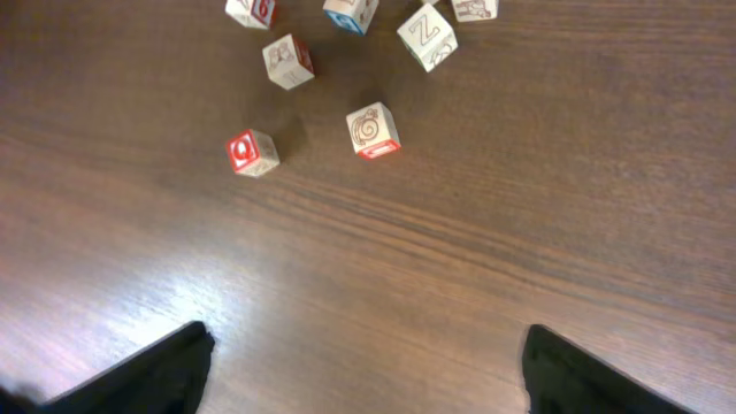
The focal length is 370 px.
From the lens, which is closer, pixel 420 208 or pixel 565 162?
pixel 565 162

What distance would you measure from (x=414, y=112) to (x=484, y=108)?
5.5cm

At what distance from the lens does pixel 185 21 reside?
0.407 meters

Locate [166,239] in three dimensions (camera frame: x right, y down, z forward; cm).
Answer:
(-21.1, 3.6, 39.5)

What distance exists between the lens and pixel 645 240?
241 millimetres

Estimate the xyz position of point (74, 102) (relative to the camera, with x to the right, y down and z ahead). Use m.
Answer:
(-0.368, -0.131, 0.468)

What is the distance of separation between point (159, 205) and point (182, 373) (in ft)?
1.221

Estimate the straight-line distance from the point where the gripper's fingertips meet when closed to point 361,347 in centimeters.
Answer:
22.8

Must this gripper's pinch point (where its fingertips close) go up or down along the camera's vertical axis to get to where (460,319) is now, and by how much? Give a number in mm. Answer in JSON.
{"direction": "down", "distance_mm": 51}

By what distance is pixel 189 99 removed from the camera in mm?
397

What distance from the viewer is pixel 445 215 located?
0.289 metres

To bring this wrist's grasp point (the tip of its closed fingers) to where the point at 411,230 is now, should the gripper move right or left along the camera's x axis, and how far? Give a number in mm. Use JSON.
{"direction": "right", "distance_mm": 37}

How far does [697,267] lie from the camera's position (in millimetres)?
231

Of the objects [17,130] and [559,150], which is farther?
[17,130]

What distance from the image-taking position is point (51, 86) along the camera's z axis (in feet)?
1.605

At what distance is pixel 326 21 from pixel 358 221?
0.612ft

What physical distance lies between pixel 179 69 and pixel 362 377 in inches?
14.41

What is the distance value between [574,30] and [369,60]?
0.514 feet

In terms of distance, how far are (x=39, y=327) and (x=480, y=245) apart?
542 millimetres

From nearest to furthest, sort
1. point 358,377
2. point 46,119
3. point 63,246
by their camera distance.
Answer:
point 358,377
point 63,246
point 46,119

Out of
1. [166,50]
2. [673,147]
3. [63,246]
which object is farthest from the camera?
[63,246]

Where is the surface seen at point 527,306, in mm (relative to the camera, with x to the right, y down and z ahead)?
(116, 72, 264)

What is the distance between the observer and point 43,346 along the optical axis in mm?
459

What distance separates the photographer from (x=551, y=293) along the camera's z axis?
0.259m

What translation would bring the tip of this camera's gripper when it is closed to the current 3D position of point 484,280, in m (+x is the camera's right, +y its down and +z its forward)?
(0.089, 0.020, 0.181)

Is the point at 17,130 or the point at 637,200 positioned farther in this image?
the point at 17,130

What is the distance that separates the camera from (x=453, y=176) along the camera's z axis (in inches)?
11.39
